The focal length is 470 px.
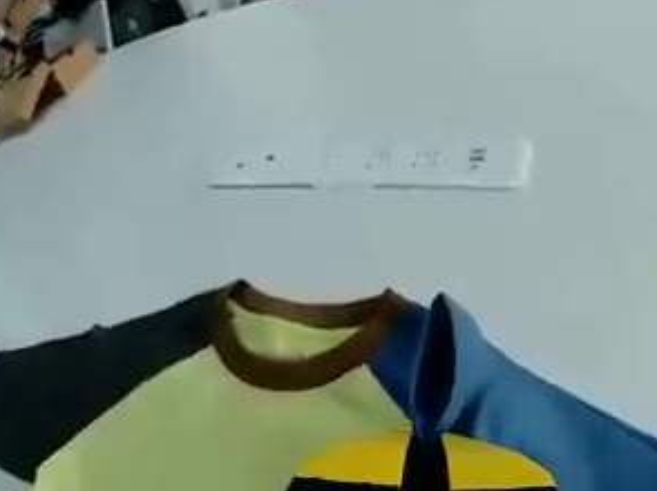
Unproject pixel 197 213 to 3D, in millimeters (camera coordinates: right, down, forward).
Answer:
(-125, -29, 436)

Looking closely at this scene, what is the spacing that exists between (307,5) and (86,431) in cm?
78.9

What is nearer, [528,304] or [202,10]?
[528,304]

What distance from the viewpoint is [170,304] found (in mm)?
362

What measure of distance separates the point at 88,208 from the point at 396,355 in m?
0.452

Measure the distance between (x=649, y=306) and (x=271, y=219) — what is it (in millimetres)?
289

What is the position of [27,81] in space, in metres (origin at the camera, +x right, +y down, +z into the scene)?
(-0.816, -0.401, 1.010)

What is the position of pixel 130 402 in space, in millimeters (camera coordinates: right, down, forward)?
(-144, 111, 304)

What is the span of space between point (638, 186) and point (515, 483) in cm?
28.1

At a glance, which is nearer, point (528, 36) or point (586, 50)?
point (586, 50)

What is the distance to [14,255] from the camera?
21.21 inches

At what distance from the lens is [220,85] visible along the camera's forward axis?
651 millimetres

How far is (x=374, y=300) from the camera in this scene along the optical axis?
29.0 cm

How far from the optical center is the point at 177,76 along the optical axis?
0.764m

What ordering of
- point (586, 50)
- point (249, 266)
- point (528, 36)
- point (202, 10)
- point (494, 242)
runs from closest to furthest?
point (494, 242) < point (249, 266) < point (586, 50) < point (528, 36) < point (202, 10)

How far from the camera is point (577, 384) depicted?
0.211 meters

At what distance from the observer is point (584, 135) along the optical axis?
1.084ft

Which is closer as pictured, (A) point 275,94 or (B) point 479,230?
(B) point 479,230

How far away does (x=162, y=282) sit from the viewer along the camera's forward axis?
38.6 centimetres

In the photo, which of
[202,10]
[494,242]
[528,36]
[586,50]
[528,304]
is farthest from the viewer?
[202,10]

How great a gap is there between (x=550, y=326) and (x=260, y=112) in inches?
16.29

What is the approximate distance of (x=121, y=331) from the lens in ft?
1.177

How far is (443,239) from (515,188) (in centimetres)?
6.8
